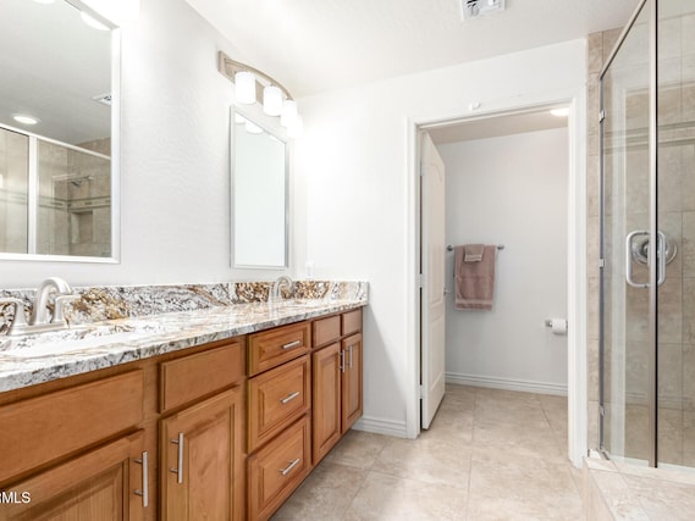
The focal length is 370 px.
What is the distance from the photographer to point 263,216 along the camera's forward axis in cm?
229

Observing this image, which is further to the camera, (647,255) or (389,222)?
(389,222)

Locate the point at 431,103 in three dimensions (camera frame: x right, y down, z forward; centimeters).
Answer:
(53, -99, 234)

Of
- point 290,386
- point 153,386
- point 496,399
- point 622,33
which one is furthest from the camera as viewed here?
point 496,399

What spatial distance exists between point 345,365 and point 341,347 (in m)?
0.12

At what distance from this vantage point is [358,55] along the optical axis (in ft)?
7.07

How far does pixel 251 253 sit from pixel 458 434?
5.63ft

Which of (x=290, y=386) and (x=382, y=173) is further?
(x=382, y=173)

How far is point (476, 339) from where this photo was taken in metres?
3.38

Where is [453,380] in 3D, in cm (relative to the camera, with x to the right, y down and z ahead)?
(98, 111, 343)

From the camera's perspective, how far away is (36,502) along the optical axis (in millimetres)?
638

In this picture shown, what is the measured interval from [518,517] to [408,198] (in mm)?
1691

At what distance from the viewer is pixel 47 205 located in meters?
1.17

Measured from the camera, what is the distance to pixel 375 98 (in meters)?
2.45

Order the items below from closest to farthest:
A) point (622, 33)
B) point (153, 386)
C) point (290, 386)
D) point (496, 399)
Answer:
point (153, 386), point (290, 386), point (622, 33), point (496, 399)

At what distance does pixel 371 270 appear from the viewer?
7.96ft

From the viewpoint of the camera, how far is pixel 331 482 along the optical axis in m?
1.76

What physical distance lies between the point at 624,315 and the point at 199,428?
2003mm

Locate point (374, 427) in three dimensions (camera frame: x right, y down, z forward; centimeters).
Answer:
(17, 108, 237)

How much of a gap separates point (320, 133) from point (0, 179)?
187 cm

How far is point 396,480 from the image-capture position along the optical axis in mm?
1801

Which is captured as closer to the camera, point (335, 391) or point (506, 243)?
point (335, 391)

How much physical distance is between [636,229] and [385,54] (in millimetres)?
1607
